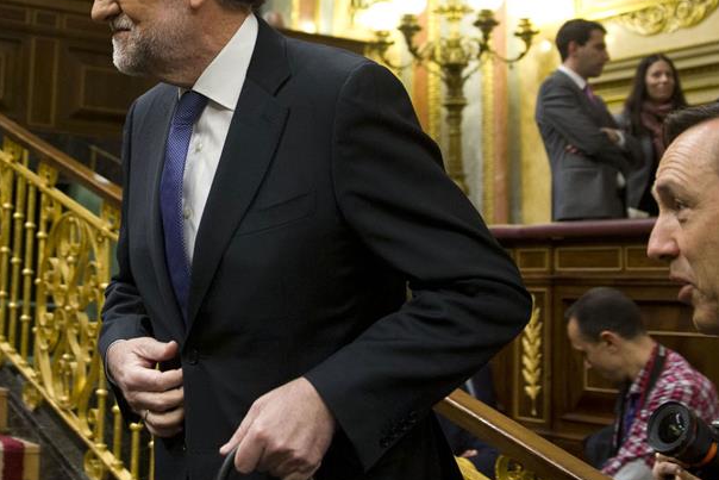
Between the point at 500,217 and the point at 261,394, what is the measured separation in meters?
8.80

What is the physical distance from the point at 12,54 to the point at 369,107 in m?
6.96

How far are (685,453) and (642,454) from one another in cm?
160

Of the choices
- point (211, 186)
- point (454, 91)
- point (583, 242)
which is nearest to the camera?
point (211, 186)

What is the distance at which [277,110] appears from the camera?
1443 millimetres

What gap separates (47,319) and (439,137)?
679cm

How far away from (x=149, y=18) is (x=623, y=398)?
2.51 m

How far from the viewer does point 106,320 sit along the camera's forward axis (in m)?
1.66

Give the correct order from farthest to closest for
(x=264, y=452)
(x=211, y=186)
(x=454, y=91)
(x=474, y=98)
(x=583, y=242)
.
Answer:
(x=474, y=98) > (x=454, y=91) > (x=583, y=242) > (x=211, y=186) > (x=264, y=452)

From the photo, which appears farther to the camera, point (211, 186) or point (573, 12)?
point (573, 12)

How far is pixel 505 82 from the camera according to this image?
33.3 feet

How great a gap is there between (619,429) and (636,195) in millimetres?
2578

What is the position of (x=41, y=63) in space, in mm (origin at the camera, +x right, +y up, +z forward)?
(-2253, 1246, 7966)

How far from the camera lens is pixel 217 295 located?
4.59ft

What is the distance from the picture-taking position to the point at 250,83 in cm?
147

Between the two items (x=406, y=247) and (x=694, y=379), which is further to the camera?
(x=694, y=379)

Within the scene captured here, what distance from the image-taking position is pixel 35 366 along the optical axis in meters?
4.14

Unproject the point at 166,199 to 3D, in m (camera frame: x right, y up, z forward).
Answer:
(-0.25, 0.05, 1.50)

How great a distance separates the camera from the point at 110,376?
1.52 meters

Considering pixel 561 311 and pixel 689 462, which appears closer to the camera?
pixel 689 462

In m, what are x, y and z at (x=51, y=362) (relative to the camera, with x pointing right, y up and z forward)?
(-1.05, -0.42, 3.88)

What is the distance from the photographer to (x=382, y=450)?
132 centimetres

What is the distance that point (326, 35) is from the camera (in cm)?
935
